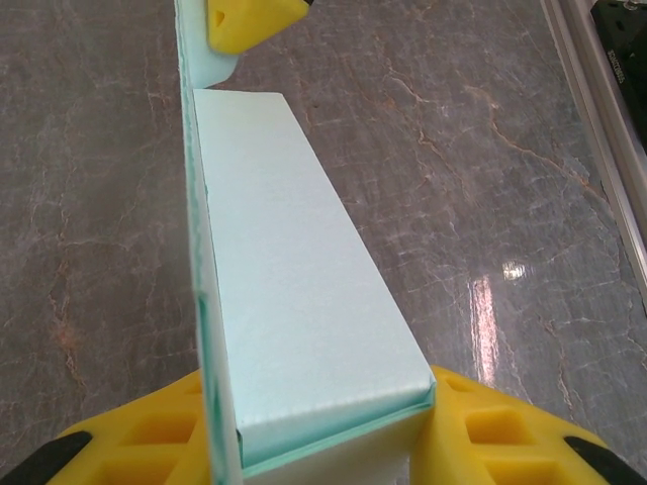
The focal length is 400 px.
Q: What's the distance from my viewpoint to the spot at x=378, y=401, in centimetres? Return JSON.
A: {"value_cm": 7.2}
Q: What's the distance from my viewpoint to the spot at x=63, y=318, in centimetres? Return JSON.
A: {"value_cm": 23.0}
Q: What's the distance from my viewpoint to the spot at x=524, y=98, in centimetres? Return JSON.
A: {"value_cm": 34.7}
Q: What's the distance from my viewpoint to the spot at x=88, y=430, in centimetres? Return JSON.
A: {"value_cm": 6.4}
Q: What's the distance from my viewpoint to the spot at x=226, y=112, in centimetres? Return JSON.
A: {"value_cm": 15.2}
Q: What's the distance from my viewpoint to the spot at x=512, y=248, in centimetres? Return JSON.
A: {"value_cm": 27.4}
